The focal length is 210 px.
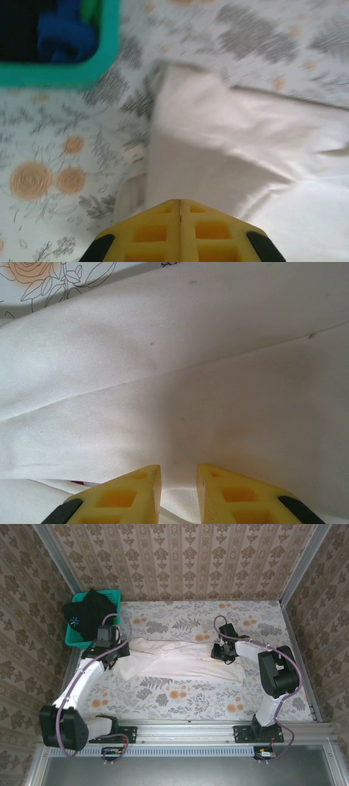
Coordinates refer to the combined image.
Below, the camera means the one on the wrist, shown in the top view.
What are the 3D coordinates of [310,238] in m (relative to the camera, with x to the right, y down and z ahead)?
(0.161, 0.129, 0.252)

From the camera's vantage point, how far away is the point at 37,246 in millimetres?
210

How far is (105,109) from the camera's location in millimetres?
250

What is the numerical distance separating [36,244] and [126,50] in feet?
0.774

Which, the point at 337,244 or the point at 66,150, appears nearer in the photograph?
the point at 66,150

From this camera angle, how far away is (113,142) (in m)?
0.243

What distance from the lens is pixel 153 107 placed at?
258mm

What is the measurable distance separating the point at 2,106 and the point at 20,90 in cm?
2.5

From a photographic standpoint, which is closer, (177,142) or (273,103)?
(177,142)

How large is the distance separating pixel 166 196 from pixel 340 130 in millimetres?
255

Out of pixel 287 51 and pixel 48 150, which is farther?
pixel 287 51

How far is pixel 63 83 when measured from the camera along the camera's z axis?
14.6 centimetres

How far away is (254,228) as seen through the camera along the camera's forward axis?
0.217 ft

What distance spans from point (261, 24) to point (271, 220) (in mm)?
270

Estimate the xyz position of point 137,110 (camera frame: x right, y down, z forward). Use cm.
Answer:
(-4.7, -2.5, 25.5)

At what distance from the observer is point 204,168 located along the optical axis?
23.8 cm

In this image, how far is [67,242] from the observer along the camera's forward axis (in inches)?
8.45

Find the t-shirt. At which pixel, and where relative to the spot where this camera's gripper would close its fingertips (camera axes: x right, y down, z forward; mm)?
(229, 136), offset (60, -28, 154)
